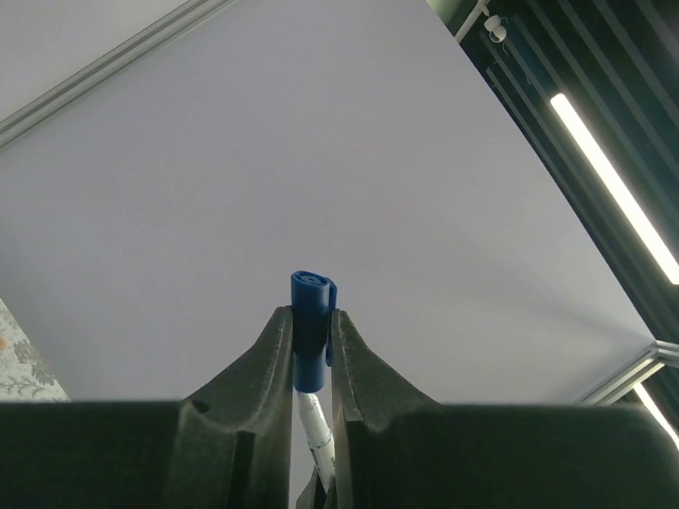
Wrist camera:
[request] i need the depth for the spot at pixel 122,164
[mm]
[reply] 830 millimetres
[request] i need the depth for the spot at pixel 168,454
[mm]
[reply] 32 millimetres
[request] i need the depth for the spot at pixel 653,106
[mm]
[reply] 2249 millimetres
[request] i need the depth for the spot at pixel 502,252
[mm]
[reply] 889 millimetres
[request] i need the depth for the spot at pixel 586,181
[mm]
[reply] 2829 millimetres
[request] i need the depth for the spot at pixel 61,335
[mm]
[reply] 807 millimetres
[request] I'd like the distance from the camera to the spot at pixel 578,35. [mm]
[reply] 2320 millimetres
